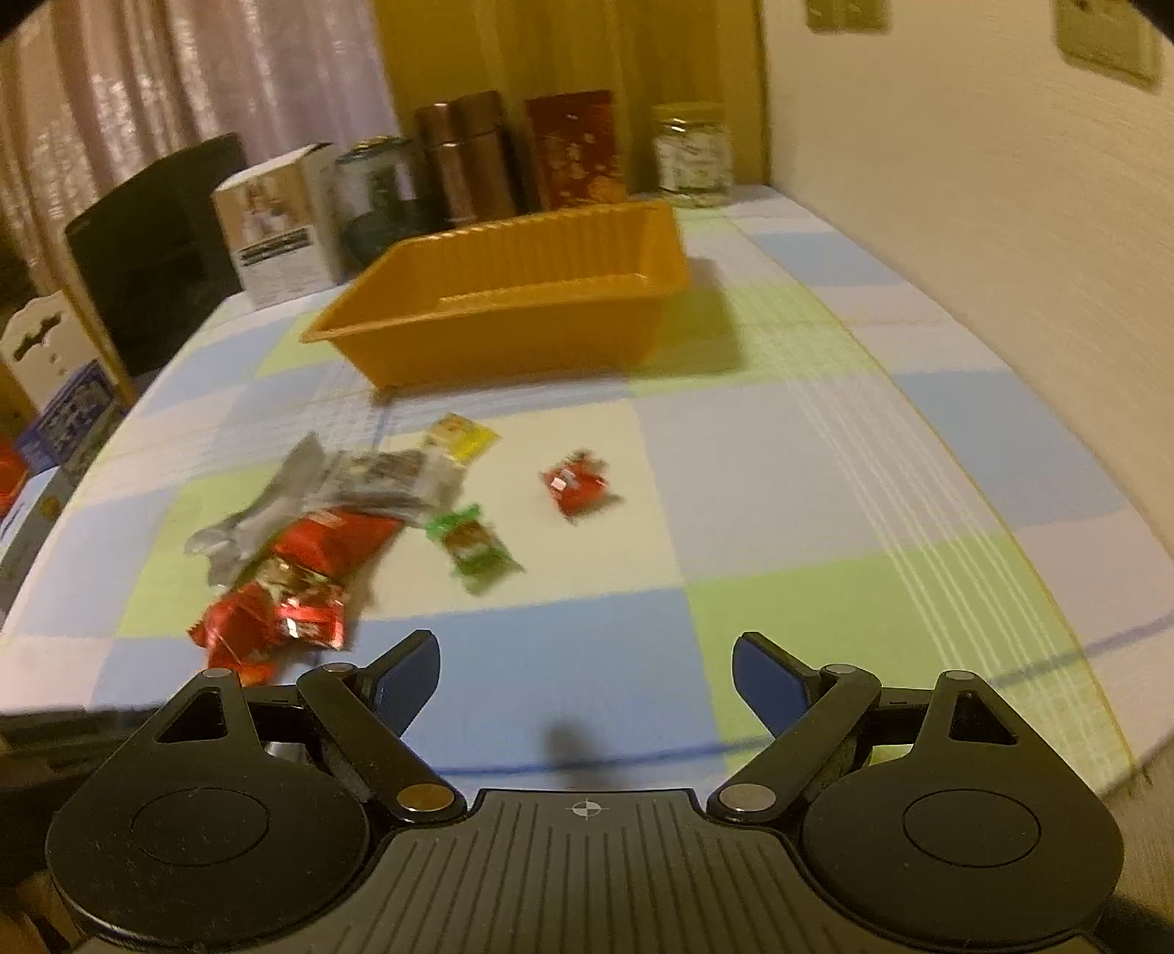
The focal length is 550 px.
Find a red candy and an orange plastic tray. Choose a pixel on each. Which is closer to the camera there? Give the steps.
Red candy: at (577, 485), depth ≈ 26.6 cm
Orange plastic tray: at (536, 263), depth ≈ 47.2 cm
Comparison: 26.6 < 47.2
Answer: red candy
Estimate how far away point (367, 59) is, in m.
1.004
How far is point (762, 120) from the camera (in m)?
0.604
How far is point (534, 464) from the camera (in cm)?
30.2
